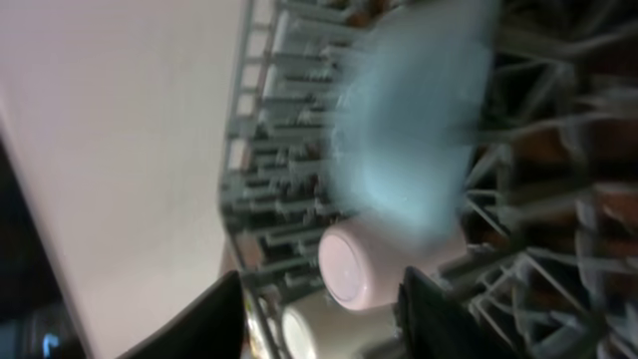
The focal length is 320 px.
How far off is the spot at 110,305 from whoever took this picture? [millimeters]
850 millimeters
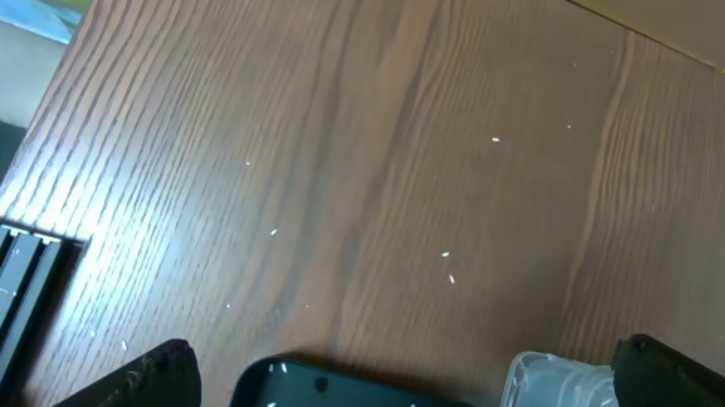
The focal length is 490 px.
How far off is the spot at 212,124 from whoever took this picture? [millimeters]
389 millimeters
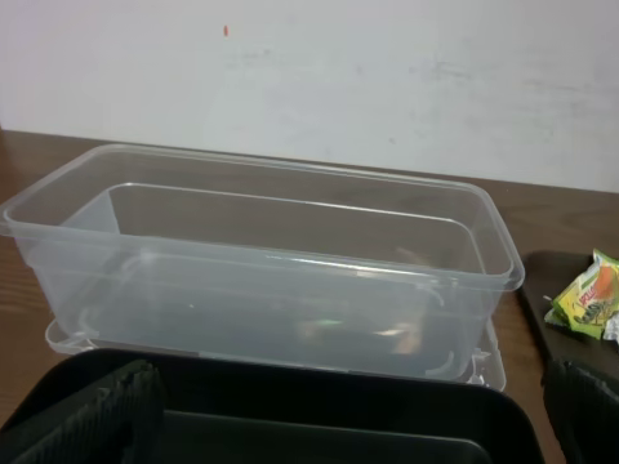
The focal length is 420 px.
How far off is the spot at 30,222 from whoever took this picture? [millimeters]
279 millimeters
